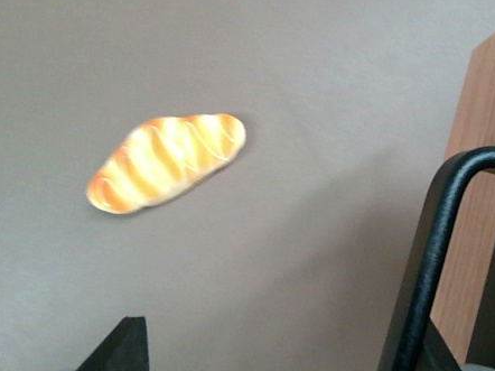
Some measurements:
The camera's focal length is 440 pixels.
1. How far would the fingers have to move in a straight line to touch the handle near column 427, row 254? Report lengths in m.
0.067
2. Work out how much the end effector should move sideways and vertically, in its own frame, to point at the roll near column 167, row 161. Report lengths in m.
0.095 left / 0.022 up
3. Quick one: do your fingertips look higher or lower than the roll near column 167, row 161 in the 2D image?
lower
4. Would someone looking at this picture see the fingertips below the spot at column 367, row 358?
no
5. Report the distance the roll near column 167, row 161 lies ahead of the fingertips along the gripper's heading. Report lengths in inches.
7.4
